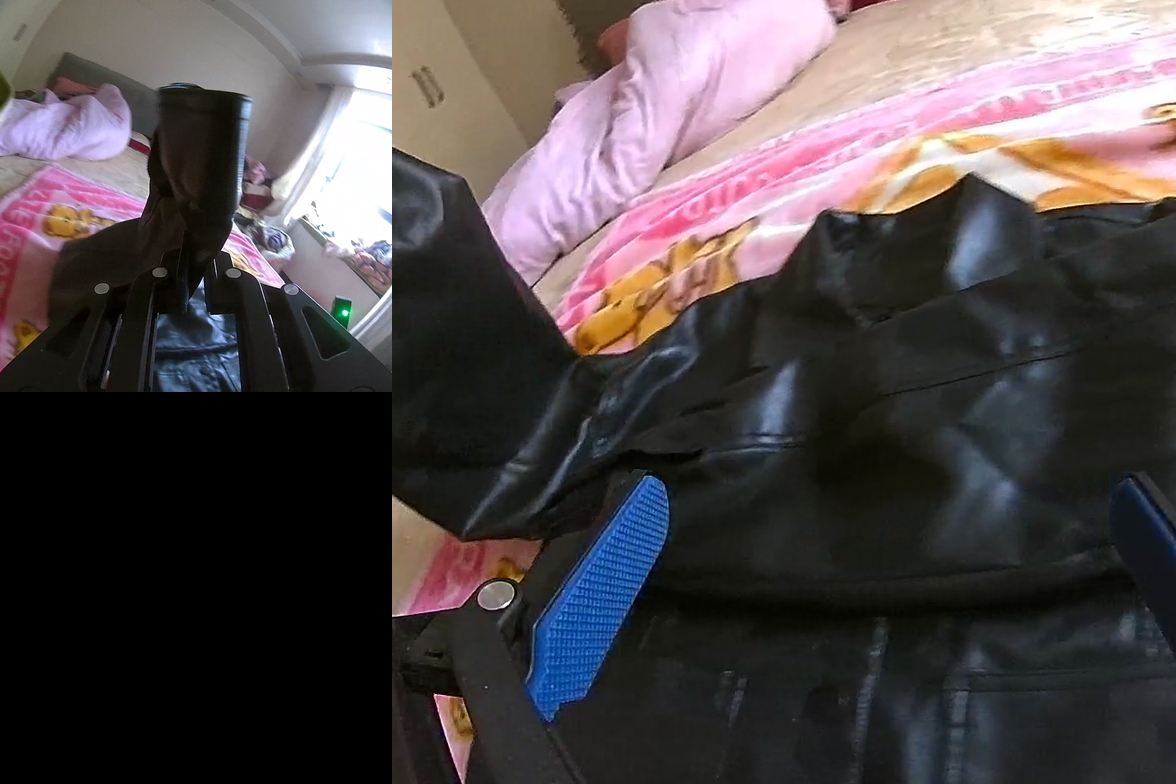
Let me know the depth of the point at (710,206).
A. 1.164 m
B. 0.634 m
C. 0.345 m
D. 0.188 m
B. 0.634 m
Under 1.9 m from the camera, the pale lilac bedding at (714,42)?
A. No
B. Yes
B. Yes
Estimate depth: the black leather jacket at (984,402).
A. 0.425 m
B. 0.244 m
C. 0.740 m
B. 0.244 m
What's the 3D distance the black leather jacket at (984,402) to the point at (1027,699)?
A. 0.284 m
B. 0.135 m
B. 0.135 m
